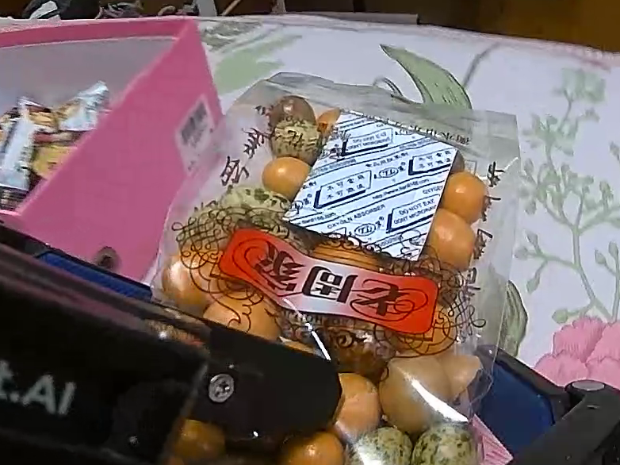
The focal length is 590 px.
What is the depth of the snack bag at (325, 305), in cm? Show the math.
Physical span ≈ 8.2 cm
Edges: (156, 281), (500, 330)
Span in pixels = √((500 - 156)² + (330 - 281)²) = 347 px
Depth = focal length · physical span / span in pixels = 590 · 8.2 / 347 = 13.9 cm
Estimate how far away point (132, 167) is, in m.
0.342
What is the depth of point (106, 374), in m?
0.065
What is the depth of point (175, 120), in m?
0.378
